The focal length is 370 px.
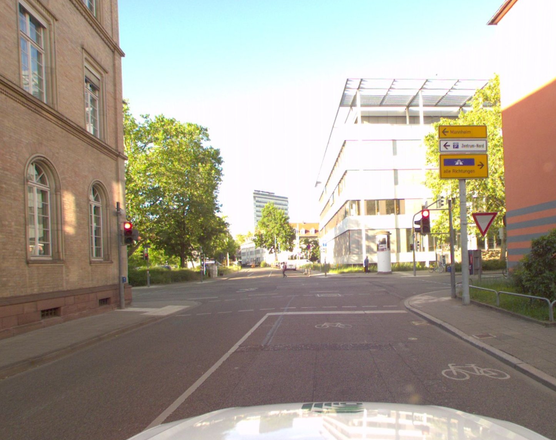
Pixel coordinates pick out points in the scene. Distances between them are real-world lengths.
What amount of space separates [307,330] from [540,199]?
38.1 ft

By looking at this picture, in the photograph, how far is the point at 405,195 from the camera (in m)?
46.5

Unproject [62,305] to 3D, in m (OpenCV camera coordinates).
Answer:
(-6.00, 2.45, 11.41)

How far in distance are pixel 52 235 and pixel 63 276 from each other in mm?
1166

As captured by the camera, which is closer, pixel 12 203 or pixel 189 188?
pixel 12 203

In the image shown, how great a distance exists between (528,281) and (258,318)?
7134 mm

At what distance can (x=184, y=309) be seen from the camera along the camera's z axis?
576 inches

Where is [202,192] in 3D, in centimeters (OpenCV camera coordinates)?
(-611, -218, 3381)

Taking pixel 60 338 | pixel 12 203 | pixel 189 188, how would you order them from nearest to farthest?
pixel 60 338, pixel 12 203, pixel 189 188

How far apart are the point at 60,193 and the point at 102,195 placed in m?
2.83

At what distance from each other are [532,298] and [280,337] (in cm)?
615

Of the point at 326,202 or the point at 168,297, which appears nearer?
the point at 168,297

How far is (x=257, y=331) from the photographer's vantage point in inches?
331

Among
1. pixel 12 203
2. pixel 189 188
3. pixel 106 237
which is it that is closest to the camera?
pixel 12 203

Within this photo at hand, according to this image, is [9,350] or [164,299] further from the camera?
[164,299]

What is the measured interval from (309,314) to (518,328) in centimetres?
543

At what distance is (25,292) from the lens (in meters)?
10.1

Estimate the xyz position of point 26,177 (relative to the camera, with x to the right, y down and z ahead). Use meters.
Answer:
(-6.26, -0.99, 10.66)

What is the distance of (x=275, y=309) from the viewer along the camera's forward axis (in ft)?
39.5

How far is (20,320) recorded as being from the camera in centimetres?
965

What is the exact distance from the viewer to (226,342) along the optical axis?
7377mm

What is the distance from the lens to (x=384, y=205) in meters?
46.7

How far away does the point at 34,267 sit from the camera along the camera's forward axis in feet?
34.6
